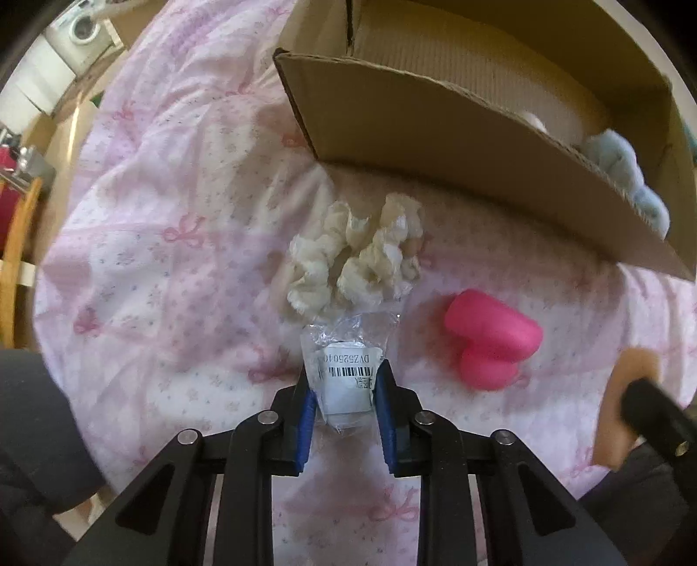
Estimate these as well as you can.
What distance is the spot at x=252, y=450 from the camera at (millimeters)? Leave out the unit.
61

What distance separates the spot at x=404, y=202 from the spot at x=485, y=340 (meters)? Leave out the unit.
0.062

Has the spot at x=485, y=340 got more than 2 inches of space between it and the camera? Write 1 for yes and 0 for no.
1

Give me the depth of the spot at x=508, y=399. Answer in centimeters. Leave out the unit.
11.9

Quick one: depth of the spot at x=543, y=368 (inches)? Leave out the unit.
4.8

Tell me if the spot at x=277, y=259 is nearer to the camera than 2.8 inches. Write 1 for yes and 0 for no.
0

